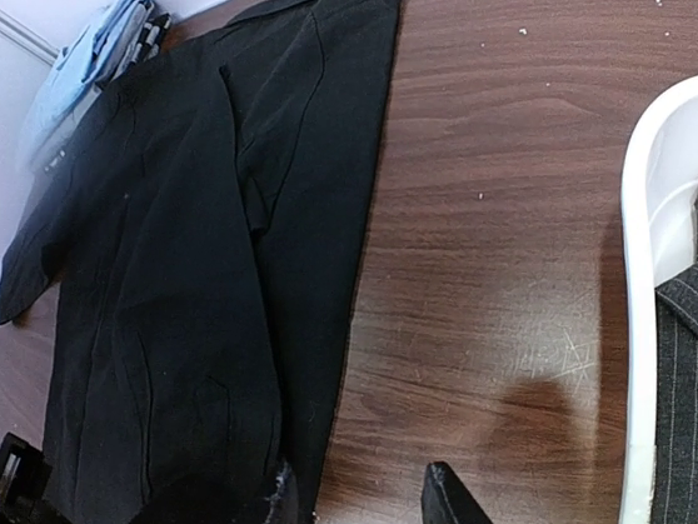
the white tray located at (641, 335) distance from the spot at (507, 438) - 10.4 centimetres
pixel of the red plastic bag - can't see any red plastic bag
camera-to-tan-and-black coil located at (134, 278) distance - tan-and-black coil not visible
